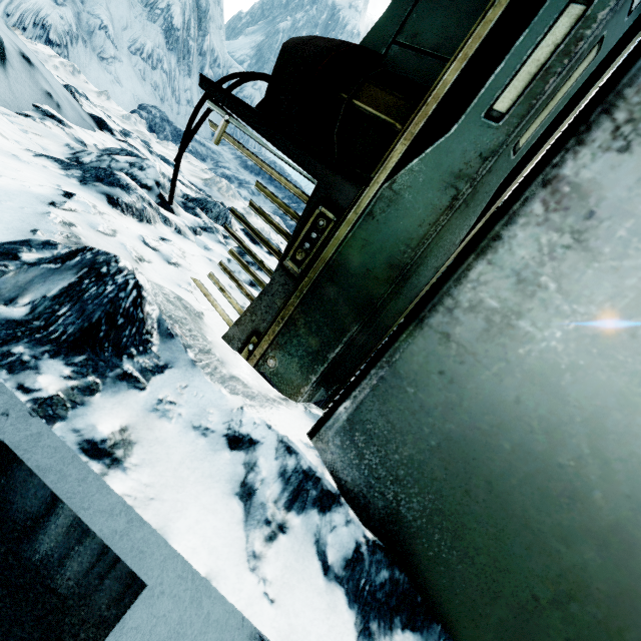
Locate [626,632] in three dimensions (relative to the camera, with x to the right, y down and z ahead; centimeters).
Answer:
(49, 50, 51)

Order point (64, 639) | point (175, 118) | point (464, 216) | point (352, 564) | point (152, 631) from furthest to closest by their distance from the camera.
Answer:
point (175, 118)
point (152, 631)
point (464, 216)
point (352, 564)
point (64, 639)

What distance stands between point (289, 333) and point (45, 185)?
1021 mm

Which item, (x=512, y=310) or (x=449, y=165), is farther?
(x=449, y=165)

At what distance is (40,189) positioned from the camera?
3.52 ft

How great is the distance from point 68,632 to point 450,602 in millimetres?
691

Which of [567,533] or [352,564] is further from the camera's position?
[352,564]

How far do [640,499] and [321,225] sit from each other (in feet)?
2.92

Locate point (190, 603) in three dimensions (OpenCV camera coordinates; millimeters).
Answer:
(-504, 1099, 1245)

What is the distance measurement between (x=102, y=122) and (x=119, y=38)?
19.2 meters

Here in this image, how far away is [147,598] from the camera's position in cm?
109

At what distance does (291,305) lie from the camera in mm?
1008

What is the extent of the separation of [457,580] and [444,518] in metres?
0.12

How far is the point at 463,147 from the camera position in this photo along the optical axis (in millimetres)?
767

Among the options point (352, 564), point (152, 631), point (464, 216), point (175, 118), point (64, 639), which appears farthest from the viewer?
point (175, 118)

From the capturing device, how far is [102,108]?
400 inches

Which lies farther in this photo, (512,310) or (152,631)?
(152,631)

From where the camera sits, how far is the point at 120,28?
16.8m

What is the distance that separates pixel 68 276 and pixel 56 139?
2189 mm

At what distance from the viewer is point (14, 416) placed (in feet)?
3.13

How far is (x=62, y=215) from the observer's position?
1.02 metres

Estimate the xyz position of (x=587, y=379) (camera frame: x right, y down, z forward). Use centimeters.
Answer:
(46, 10, 56)

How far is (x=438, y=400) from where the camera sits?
0.68 meters
